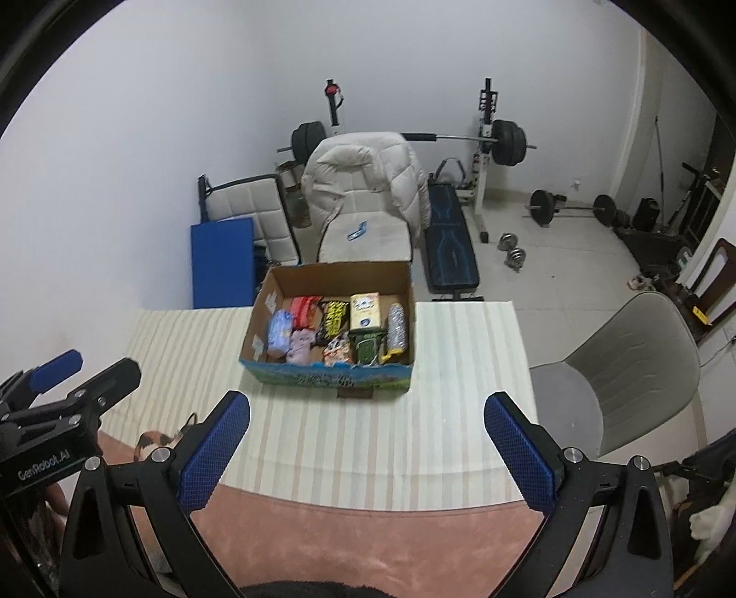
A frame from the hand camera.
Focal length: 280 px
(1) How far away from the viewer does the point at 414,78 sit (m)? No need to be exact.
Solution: 1.4 m
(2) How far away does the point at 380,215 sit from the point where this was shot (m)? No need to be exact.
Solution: 1.4 m
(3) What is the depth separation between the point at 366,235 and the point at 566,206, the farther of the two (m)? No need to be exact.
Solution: 0.7 m
